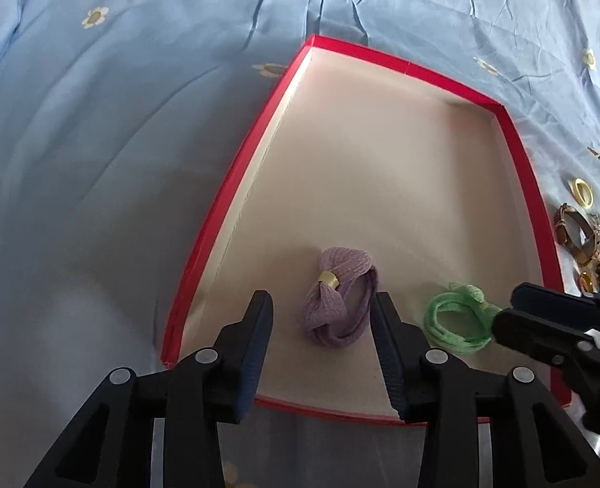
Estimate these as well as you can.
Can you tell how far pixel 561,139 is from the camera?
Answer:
Its depth is about 0.258 m.
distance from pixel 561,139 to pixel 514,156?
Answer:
They're about 0.160 m apart.
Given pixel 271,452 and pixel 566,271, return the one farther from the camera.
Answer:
Looks like pixel 566,271.
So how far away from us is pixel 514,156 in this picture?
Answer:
Estimated at 0.210 m.
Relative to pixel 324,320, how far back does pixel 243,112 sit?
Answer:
About 0.063 m further away.
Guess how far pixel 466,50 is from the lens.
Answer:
I'd say 0.319 m.
